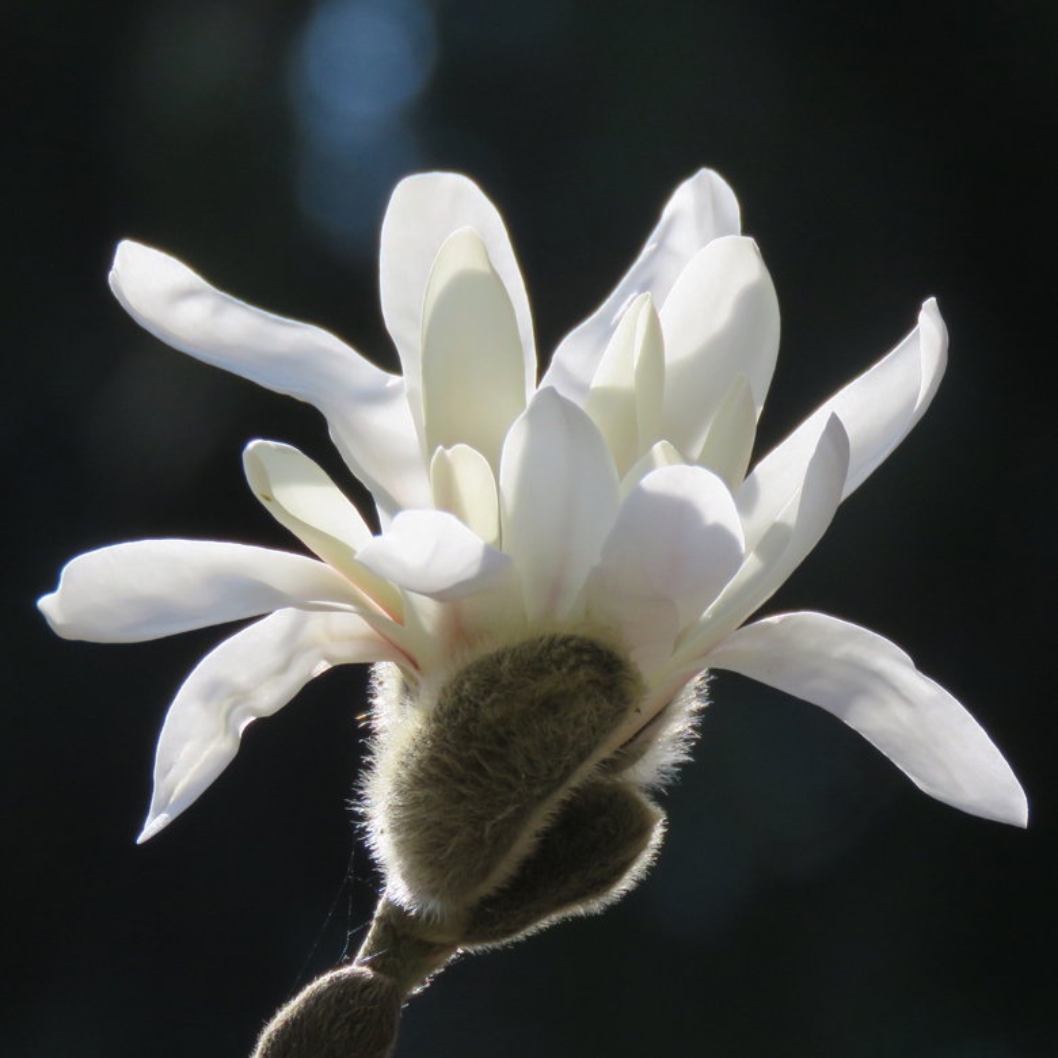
Query: In three-dimensional space, how far apart are the white flower at (528, 517) and the white petal at (882, 706)? Measure in meters. A rough figure will do. Return JSON.
Result: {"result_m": 0.04}
Query: Estimate how far from the lens the point at (494, 737) is. Measure in meters. A rough figure will do. Return JSON.
Result: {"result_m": 0.15}
Query: Distance of the translucent petal at (183, 589) from the lens? Measure in meters. A rough figure will do. Return JSON.
Result: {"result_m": 0.14}
Query: How far apart are the point at (621, 379) and the translucent petal at (183, 589) in real space, point to point? Measure in meters. A rough figure will do. Return JSON.
Result: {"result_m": 0.04}
Query: What's the distance between the point at (494, 737) and the point at (495, 520)? Measure in meters. A rough figure will do. Return JSON.
Result: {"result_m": 0.02}
